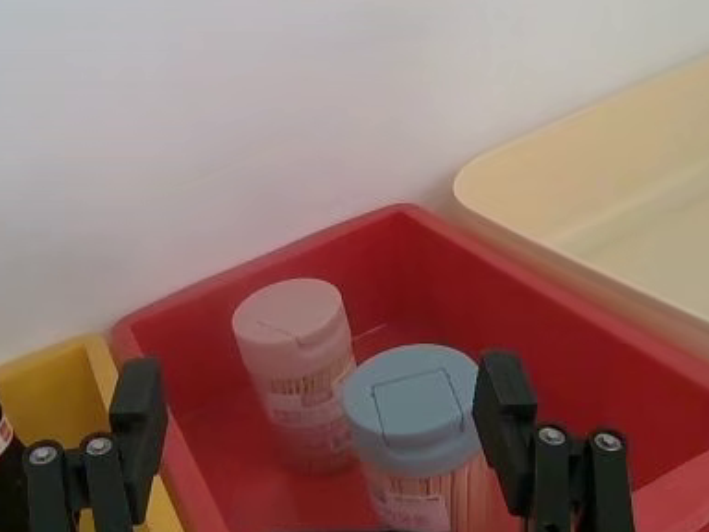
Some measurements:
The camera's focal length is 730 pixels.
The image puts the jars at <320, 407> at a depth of 32.3 cm.
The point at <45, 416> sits 35.3 cm from the camera.
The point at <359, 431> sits 24.9 cm from the camera.
